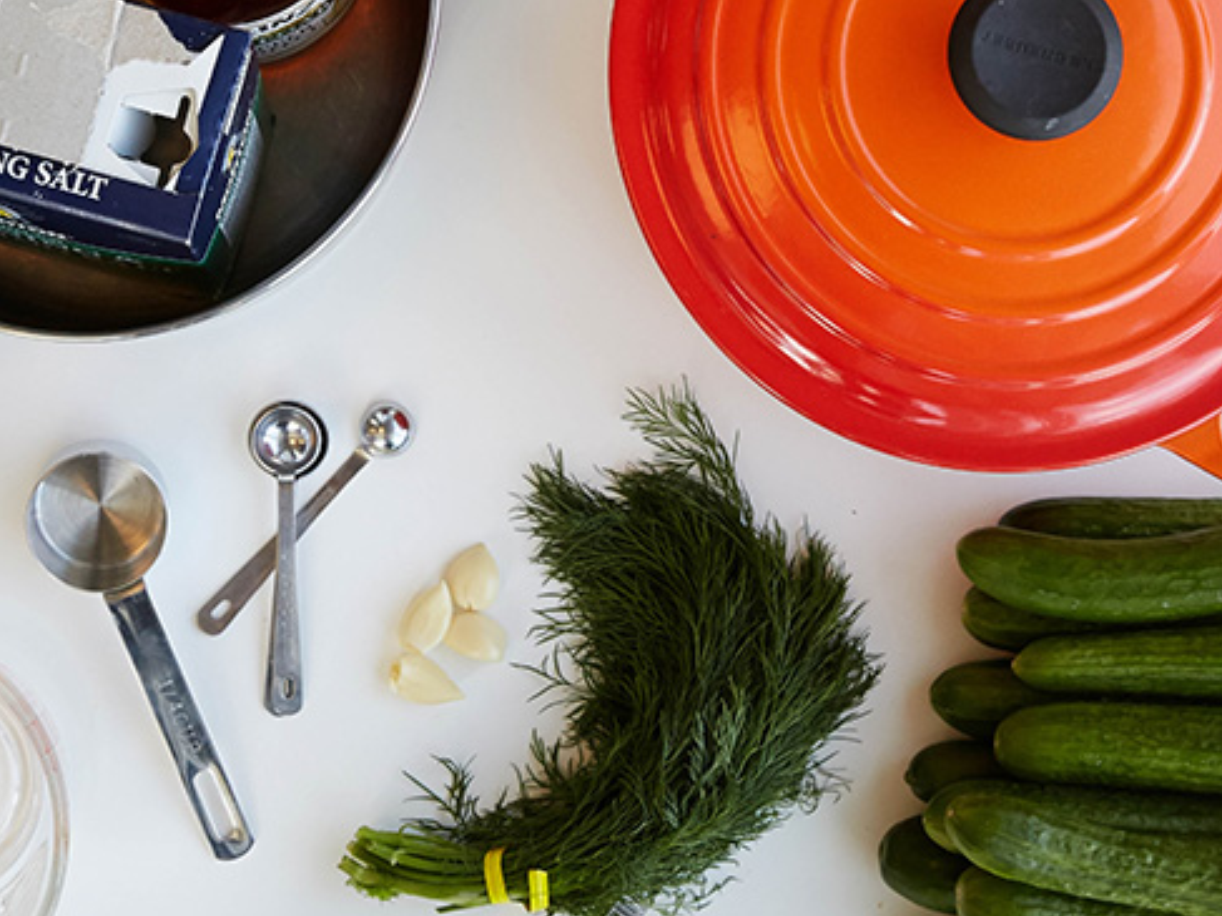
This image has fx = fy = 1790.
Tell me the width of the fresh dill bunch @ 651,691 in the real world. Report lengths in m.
Approximately 0.117m
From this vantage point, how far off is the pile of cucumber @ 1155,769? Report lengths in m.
Approximately 0.590m
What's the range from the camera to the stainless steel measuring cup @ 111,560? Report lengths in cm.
Approximately 62.8cm
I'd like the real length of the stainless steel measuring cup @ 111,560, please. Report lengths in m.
Approximately 0.152m
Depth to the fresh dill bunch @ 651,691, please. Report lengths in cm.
Approximately 61.5cm
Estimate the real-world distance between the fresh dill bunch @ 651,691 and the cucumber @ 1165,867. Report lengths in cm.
Approximately 17.5cm
